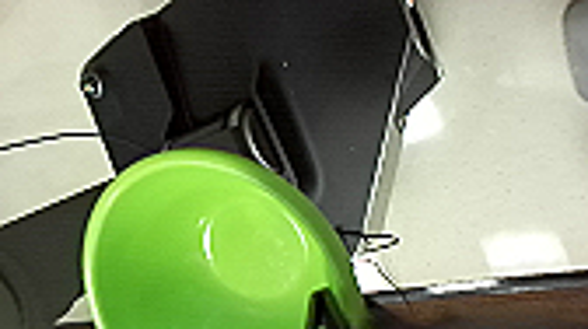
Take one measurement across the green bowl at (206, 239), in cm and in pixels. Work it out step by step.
Physical span ≈ 11.9 cm
Edges: (85, 239), (337, 239)
Apparent span = 337 - 85 = 252 px
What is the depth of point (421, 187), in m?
0.77
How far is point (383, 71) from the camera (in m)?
0.43
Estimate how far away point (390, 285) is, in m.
0.86
